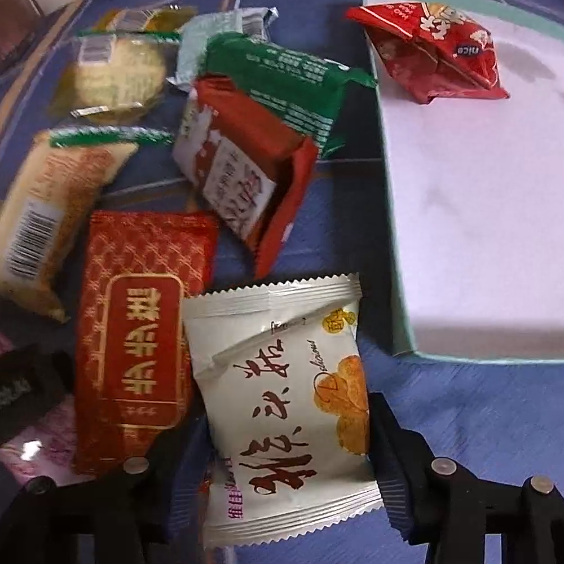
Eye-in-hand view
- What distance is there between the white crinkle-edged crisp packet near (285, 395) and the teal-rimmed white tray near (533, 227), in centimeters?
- Straight line: 13.6 cm.
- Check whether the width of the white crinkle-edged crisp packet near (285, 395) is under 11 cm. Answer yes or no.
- yes
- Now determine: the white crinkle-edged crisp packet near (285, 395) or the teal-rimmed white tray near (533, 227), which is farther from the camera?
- The farther one is the teal-rimmed white tray.
